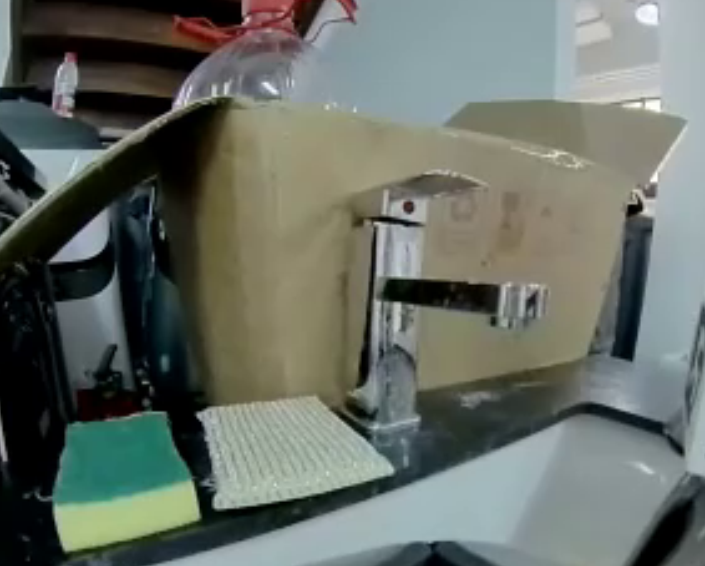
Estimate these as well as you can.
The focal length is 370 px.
Operator: does the point at column 634, row 497 sit closer to the lens than the point at column 354, row 66 does
Robot: Yep
Operator: Distance of the point at column 160, row 98 from the lens? Roughly is fine.
Robot: 1769 mm
Operator: In this picture, how far from the camera is the point at column 509, row 173? Roughly is fine.
Robot: 341 mm
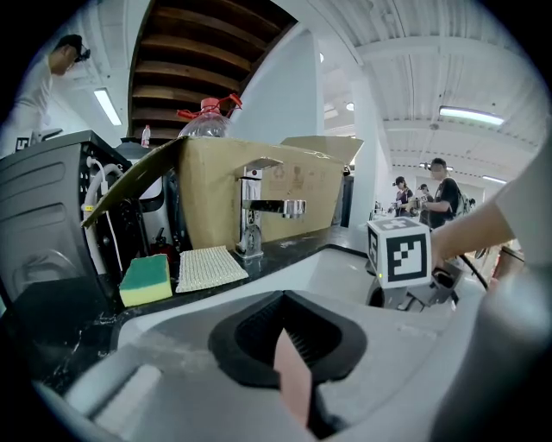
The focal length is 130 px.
Operator: does the point at column 360, row 238 sit closer to the lens than the point at column 310, row 125 does
Robot: Yep
Operator: Distance of the point at column 214, row 290 from the lens? Roughly is fine.
Robot: 152 mm
Operator: In this picture, how far from the camera is the point at column 266, row 196? Roughly is fine.
Robot: 302 mm
